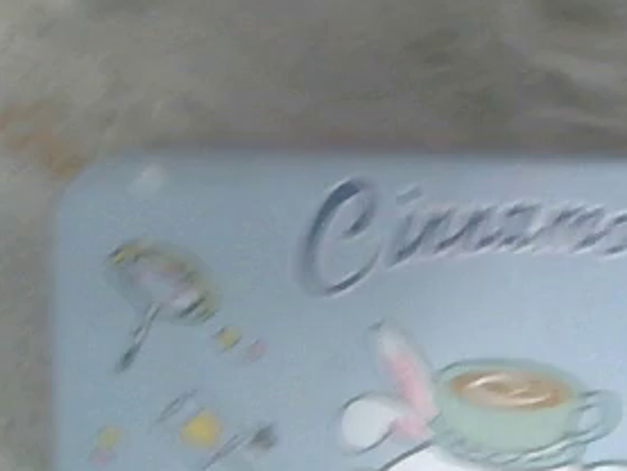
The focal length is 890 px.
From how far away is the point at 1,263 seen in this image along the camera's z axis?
10.03 inches

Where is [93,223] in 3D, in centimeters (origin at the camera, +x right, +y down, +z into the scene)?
(-4.2, -0.3, 17.7)

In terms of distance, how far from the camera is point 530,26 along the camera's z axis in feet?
0.799

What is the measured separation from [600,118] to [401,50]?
0.060 m

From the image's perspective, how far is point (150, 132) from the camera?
249mm

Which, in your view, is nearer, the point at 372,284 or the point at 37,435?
the point at 372,284

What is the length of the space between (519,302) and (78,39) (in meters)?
0.142

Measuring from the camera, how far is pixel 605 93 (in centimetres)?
24.6

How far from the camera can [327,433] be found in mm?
184

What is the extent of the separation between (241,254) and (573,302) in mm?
67

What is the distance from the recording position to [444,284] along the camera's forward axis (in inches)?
7.01

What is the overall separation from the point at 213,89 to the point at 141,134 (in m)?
0.024

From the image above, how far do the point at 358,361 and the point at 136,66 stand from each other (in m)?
0.112

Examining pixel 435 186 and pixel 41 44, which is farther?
pixel 41 44

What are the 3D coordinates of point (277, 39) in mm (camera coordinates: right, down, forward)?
(-10, -55, 244)

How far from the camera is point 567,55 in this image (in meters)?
0.245

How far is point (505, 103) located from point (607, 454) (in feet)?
0.339

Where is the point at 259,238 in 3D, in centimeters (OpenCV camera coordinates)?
(-1.0, 0.0, 17.7)

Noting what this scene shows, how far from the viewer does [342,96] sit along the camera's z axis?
0.247 meters

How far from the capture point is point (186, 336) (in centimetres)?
18.0

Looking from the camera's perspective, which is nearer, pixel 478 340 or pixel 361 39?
pixel 478 340
